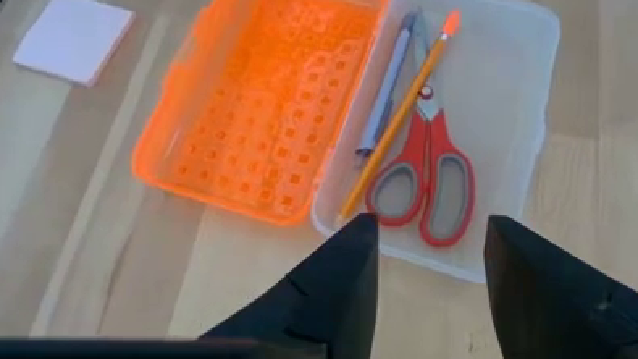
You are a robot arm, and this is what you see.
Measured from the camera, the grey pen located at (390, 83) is 39.9 cm away.
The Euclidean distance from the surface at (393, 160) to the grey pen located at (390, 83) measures 6.3 cm.
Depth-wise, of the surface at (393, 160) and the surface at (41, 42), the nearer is the surface at (393, 160).
